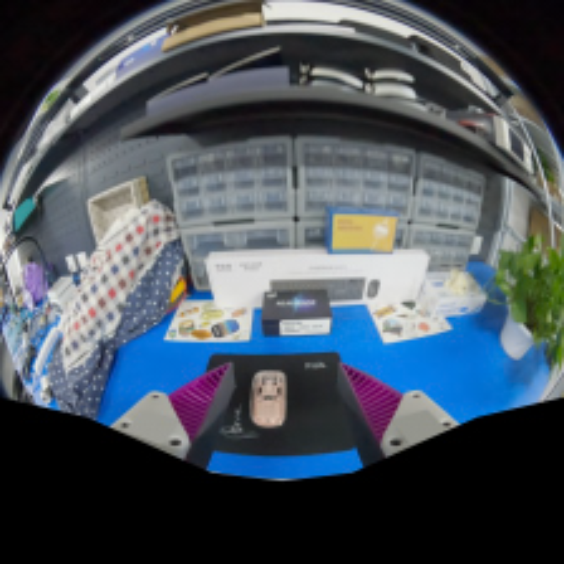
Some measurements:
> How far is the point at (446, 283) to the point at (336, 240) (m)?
roughly 0.337 meters
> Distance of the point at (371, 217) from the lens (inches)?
roughly 16.3 inches
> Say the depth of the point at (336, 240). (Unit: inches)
roughly 17.4 inches
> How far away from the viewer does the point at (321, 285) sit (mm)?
roughly 503 millimeters
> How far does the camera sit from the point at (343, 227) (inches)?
roughly 16.8 inches
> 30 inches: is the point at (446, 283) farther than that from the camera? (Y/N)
N
